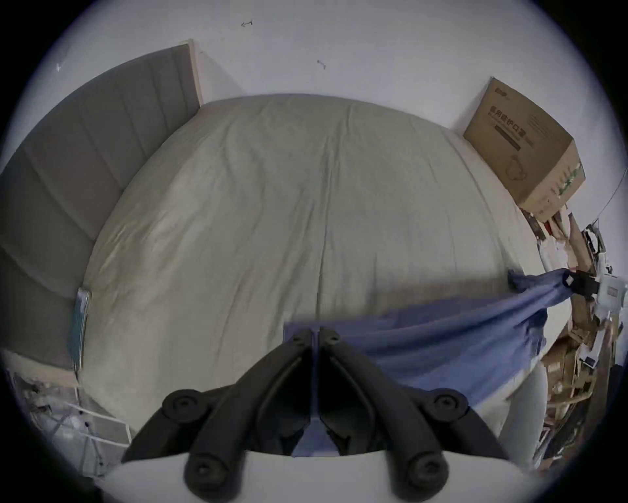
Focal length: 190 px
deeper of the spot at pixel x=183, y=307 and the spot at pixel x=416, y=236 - The spot at pixel x=416, y=236
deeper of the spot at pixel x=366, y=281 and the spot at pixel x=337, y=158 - The spot at pixel x=337, y=158
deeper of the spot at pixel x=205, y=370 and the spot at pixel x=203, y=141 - The spot at pixel x=203, y=141
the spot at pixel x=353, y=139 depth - 44.2 cm
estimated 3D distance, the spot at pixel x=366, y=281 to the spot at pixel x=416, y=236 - 13.8 cm
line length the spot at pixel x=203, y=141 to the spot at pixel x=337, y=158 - 38.1 cm
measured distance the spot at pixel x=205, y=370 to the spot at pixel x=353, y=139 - 57.7 cm
